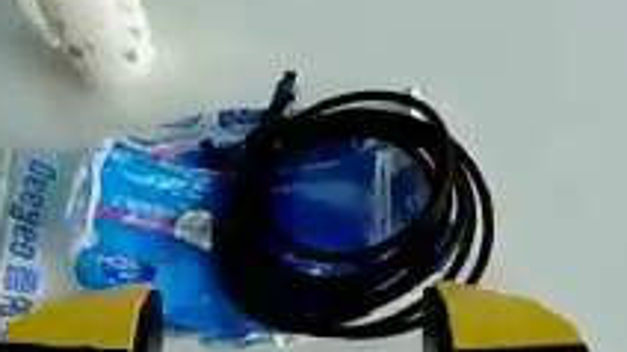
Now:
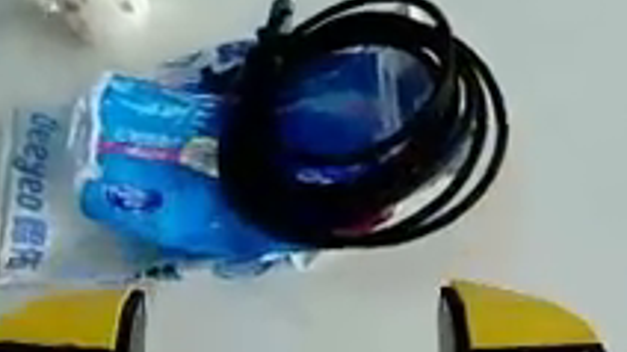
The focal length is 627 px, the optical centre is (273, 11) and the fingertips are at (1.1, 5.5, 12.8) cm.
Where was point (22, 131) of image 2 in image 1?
[19, 177]
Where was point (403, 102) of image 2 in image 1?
[396, 200]
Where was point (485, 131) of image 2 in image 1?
[472, 237]
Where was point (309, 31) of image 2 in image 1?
[310, 118]
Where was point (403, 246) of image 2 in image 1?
[388, 339]
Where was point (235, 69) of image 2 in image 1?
[234, 147]
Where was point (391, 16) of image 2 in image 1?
[392, 114]
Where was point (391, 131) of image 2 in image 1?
[383, 234]
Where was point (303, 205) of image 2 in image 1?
[292, 293]
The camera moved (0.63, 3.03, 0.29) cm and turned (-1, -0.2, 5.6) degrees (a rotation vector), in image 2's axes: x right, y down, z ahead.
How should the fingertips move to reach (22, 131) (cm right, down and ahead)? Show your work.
In image 1: (19, 177)
Lens distortion: too large to triangulate
Depth by eye ≈ 28.2 cm
Right of the camera ≈ -12.2 cm
Down from the camera ≈ 5.8 cm
From the fingertips = (right, down, depth) − fingertips = (-12.2, 5.8, 28.2) − (1.1, 5.5, 12.8) = (-13.3, 0.3, 15.4) cm
If I closed now, would that point be between the fingertips? no
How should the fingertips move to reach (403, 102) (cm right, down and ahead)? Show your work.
In image 1: (396, 200)
Lens distortion: too large to triangulate
Depth by eye ≈ 22.2 cm
Right of the camera = (x − centre x) × depth / focal length = (403 − 273) × 22.2 / 627 = 4.6 cm
Down from the camera = (y − centre y) × depth / focal length = (102 − 11) × 22.2 / 627 = 3.2 cm
From the fingertips = (right, down, depth) − fingertips = (4.6, 3.2, 22.2) − (1.1, 5.5, 12.8) = (3.5, -2.3, 9.4) cm
If I closed now, would that point be between the fingertips? no
